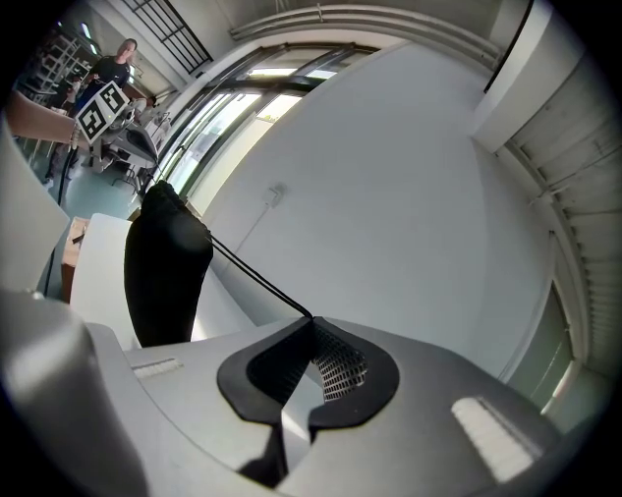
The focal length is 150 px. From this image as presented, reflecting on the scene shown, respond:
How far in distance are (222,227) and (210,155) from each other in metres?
1.271

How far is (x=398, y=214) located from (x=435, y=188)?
0.913 ft

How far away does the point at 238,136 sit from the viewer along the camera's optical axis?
1378mm

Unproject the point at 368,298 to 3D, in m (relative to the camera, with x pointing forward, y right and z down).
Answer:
(0.616, 0.256, 0.221)

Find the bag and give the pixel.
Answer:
(166, 271)

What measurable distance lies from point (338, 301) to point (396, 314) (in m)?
0.273

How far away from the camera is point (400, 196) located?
0.629 metres

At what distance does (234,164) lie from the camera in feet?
4.292

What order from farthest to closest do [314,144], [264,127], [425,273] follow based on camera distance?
[264,127] > [314,144] > [425,273]

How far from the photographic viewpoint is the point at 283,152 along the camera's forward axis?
0.785m

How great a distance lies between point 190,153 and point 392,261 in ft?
8.641

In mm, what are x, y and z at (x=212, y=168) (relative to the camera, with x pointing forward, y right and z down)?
(1389, -1136, -914)

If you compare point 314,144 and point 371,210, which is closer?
point 371,210

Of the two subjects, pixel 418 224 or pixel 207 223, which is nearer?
pixel 418 224

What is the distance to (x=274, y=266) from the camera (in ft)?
2.358

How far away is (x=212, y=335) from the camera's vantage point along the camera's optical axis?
15.47 inches

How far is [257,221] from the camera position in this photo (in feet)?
2.520

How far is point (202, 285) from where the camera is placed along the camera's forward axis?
22.23 inches
